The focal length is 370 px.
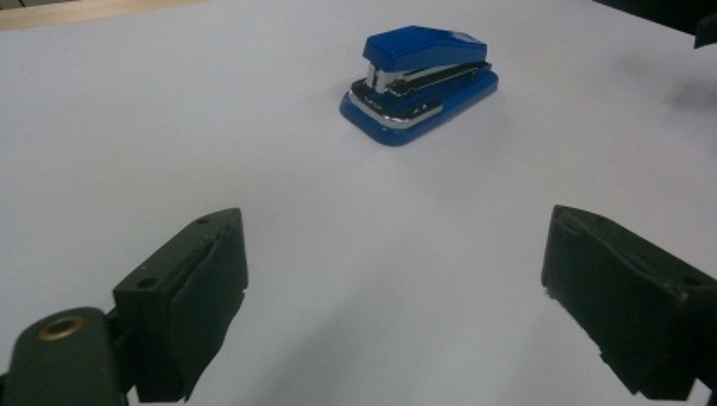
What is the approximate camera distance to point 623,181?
241 millimetres

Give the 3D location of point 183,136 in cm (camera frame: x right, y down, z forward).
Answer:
(-10.6, -4.1, 22.1)

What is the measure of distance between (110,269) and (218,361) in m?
0.066

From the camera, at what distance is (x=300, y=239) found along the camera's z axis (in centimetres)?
18.1

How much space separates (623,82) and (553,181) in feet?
0.639

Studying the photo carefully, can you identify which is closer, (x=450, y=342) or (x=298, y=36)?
(x=450, y=342)

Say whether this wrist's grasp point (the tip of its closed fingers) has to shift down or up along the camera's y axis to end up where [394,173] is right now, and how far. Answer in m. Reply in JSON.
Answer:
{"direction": "up", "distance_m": 0.025}

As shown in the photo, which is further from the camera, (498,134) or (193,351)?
(498,134)

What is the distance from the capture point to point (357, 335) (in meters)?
0.152

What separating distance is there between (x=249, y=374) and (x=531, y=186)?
0.620 ft

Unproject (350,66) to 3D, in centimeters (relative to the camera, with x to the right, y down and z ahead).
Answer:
(-0.6, -11.2, 30.1)

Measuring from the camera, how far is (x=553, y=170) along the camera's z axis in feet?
0.793

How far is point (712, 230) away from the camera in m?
0.219

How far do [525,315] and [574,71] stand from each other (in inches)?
11.00

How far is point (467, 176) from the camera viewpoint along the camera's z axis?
0.744 feet

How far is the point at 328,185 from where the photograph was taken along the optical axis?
208 mm

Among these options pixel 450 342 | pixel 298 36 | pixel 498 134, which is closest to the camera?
pixel 450 342

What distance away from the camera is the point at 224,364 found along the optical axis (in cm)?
13.9

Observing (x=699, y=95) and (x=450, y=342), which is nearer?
(x=450, y=342)

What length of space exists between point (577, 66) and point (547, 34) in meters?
0.073

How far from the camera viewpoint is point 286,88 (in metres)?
0.269

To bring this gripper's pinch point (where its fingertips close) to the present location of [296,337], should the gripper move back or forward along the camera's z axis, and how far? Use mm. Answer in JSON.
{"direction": "forward", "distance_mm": 35}

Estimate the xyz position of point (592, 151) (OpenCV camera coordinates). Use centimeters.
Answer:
(16.7, -3.7, 26.1)

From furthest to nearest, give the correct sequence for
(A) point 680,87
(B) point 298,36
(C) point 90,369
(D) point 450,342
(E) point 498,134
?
1. (A) point 680,87
2. (B) point 298,36
3. (E) point 498,134
4. (D) point 450,342
5. (C) point 90,369

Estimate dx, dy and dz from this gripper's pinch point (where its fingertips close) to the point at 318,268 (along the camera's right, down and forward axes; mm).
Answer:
(-28, 23, 58)

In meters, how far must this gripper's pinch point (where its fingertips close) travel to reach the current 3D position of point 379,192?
0.097

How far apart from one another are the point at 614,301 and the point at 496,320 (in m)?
0.099
